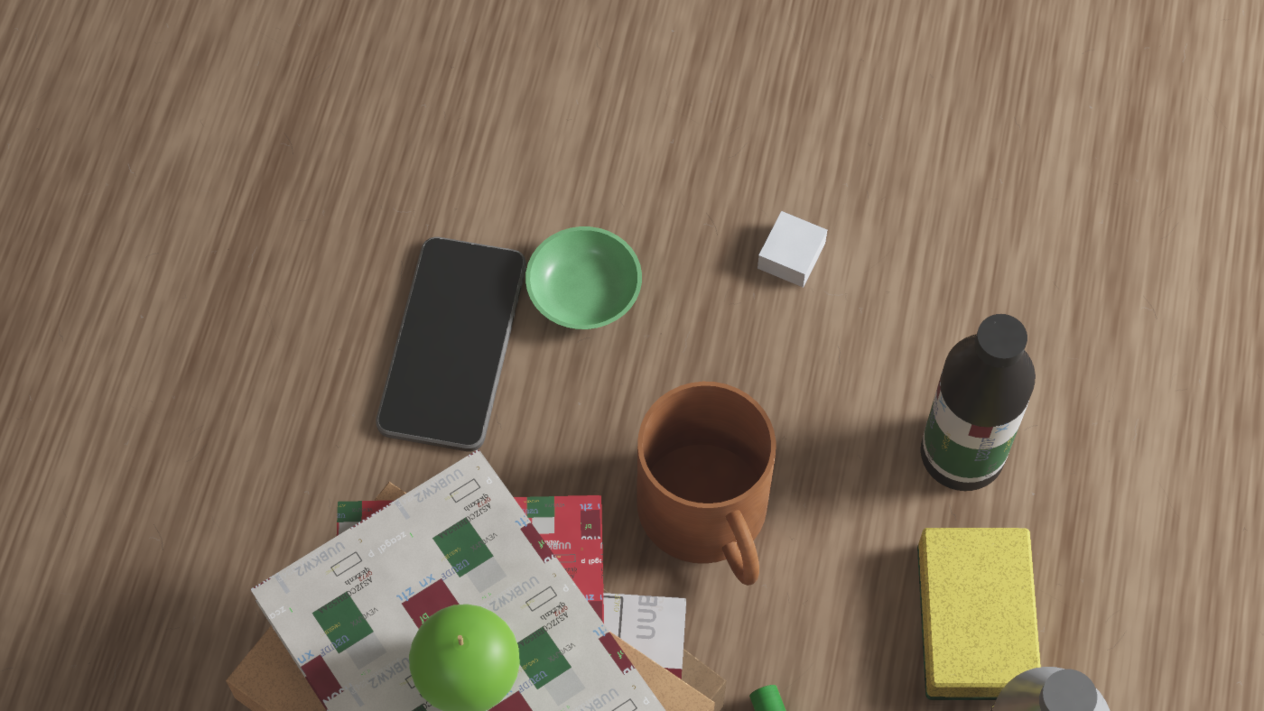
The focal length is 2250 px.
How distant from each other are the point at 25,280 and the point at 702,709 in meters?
0.58

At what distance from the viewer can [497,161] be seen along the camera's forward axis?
1.60 metres

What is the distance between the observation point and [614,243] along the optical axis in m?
1.55

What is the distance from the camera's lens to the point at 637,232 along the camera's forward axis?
1.58m

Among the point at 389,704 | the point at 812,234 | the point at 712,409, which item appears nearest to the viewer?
the point at 389,704

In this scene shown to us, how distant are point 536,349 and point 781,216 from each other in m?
0.19

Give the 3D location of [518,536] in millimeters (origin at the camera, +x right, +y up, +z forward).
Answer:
(-67, -106, 1321)

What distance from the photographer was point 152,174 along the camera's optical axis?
1596 millimetres

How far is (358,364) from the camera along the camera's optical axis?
60.29 inches

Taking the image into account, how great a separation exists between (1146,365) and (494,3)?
1.773ft

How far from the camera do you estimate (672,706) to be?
1316mm

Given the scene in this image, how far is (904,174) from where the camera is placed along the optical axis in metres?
1.60

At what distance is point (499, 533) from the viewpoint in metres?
1.32

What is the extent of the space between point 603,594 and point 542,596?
42 millimetres

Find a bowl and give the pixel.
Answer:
(583, 277)

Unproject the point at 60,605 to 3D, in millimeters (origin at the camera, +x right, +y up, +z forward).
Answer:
(-370, -162, 1455)

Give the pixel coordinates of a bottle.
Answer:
(979, 405)

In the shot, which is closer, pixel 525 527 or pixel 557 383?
pixel 525 527

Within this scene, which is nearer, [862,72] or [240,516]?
[240,516]
